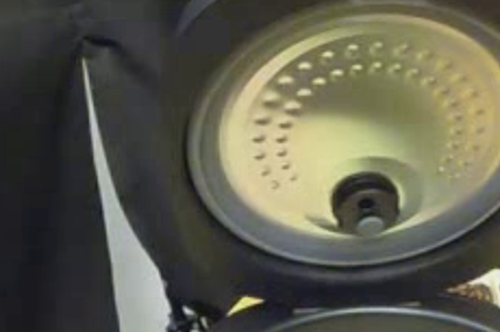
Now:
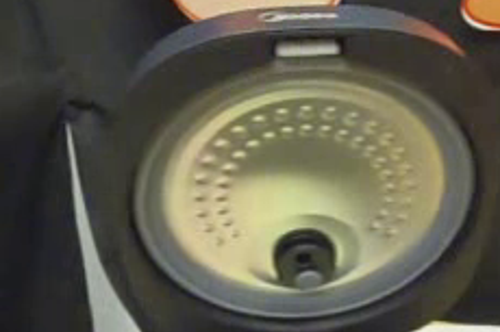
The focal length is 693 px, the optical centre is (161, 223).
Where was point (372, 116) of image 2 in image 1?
[444, 53]
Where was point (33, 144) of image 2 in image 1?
[50, 86]
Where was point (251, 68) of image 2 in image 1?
[323, 1]
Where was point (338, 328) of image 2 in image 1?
[398, 276]
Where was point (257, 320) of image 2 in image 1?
[314, 268]
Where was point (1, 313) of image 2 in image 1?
[19, 262]
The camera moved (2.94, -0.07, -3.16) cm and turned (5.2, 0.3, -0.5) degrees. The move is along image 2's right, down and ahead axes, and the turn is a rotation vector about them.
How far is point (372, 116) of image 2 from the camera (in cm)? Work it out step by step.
Match in image 1: (444, 53)
Lens distortion: too large to triangulate
Estimated depth ≈ 36.1 cm
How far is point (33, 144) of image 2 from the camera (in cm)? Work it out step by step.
Match in image 1: (50, 86)
Lens distortion: too large to triangulate
Estimated depth ≈ 109.2 cm
